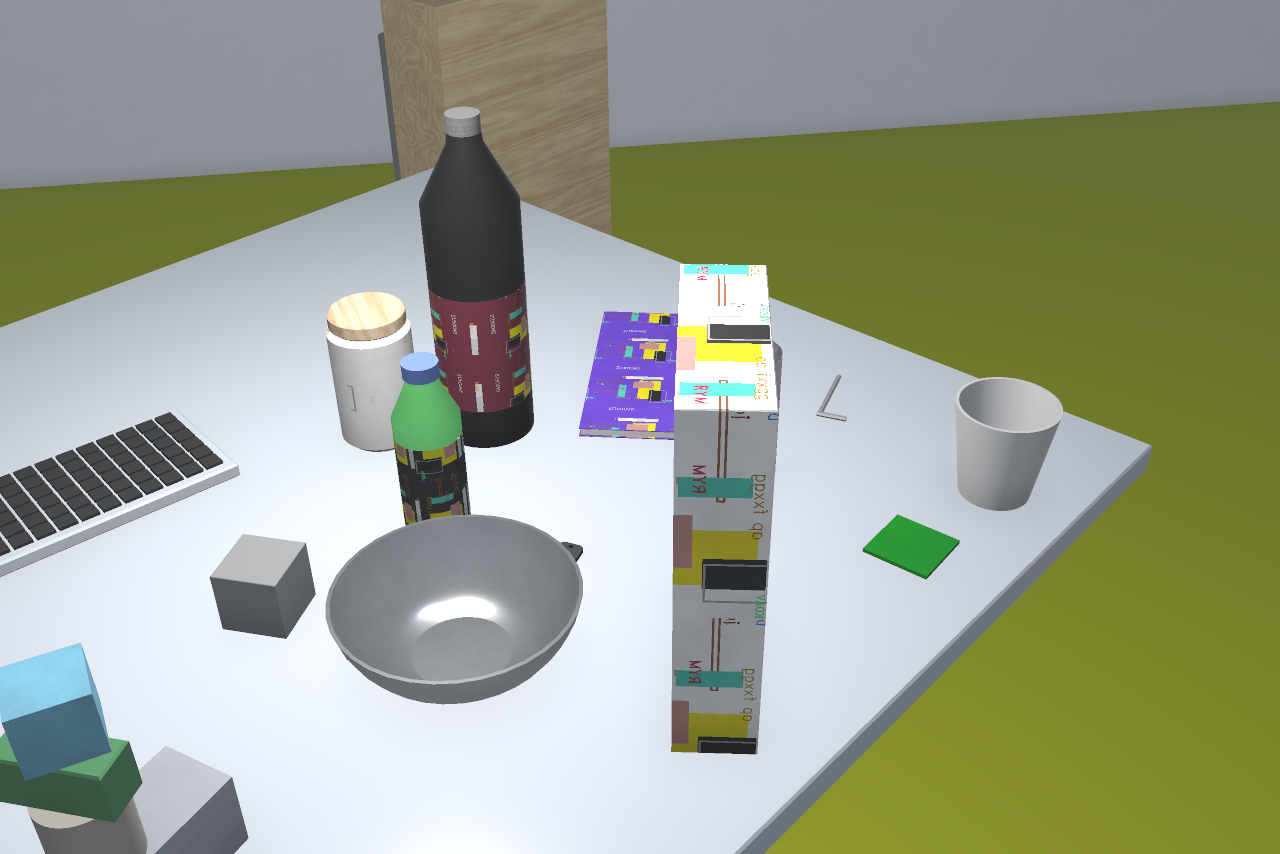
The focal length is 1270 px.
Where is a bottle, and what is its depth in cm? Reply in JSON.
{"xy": [428, 443], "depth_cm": 101.8}
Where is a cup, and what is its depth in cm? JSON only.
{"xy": [1000, 454], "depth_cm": 107.0}
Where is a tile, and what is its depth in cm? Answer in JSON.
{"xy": [911, 546], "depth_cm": 106.7}
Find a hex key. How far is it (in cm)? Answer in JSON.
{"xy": [826, 401], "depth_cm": 125.6}
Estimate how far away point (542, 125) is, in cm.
285.9
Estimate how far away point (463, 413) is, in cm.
118.3
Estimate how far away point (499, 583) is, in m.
1.008
